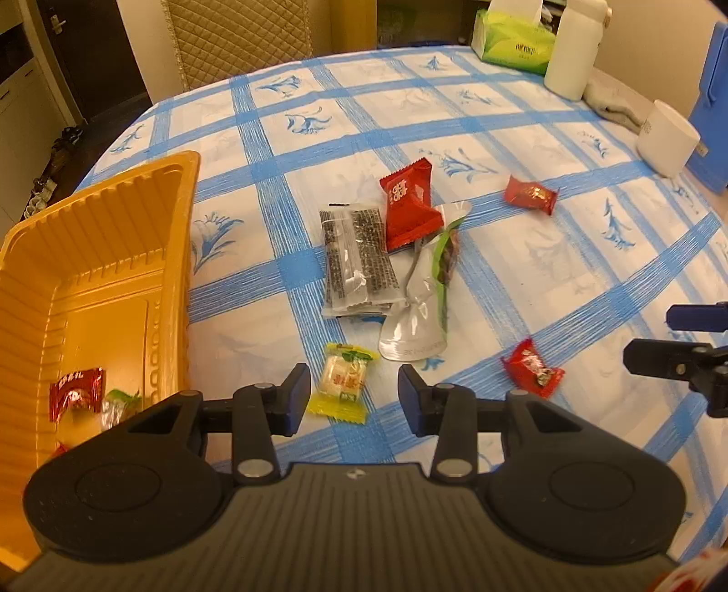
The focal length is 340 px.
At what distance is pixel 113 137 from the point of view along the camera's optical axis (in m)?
1.771

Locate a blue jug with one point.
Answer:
(712,105)

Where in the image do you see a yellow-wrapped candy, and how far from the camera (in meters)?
[344, 383], 0.177 meters

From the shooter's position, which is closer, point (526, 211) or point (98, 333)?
point (98, 333)

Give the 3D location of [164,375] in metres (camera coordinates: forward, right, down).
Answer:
(0.124, -0.081, 0.037)

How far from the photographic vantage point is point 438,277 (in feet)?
0.618

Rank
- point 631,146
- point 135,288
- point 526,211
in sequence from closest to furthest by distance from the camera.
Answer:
point 135,288, point 526,211, point 631,146

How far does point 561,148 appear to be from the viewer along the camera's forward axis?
0.311 m

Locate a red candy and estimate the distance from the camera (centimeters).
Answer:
(75, 394), 16.2 centimeters

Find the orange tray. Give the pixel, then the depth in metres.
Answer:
(114,237), 0.222 metres

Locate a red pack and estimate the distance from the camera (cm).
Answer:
[410, 210], 22.1 cm

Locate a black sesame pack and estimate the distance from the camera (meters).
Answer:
[357, 260], 0.206 meters

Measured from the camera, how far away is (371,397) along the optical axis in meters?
0.184

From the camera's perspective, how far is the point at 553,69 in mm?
370

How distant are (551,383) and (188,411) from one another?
187 mm

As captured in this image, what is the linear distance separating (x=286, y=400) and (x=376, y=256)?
13.0 centimetres

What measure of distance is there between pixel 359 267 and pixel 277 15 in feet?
3.324

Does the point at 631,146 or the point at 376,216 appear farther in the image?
the point at 631,146

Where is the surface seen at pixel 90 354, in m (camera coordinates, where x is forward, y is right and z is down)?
(0.197, -0.202, 0.050)

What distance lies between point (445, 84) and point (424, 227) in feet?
0.954

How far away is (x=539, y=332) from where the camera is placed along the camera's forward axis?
0.201 m

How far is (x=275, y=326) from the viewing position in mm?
208

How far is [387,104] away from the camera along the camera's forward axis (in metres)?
0.348
